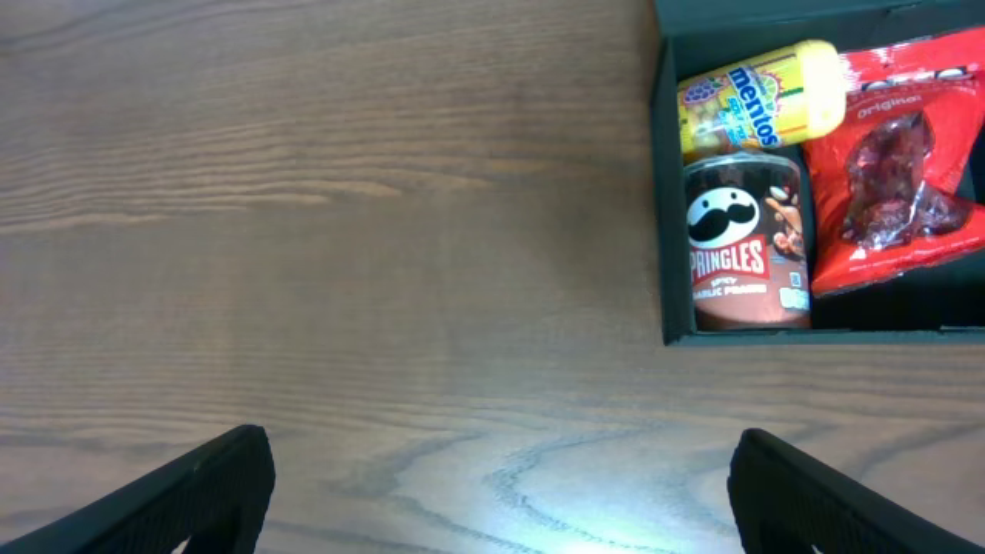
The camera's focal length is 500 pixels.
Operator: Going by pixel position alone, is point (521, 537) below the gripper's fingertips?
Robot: Yes.
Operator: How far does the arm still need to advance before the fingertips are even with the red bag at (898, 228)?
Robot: 19.4 centimeters.
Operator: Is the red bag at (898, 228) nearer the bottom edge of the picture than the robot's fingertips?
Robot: No.
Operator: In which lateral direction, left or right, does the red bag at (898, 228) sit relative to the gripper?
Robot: Right.
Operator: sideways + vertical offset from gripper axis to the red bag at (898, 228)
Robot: Right by 22.8 centimeters; down by 2.6 centimeters.
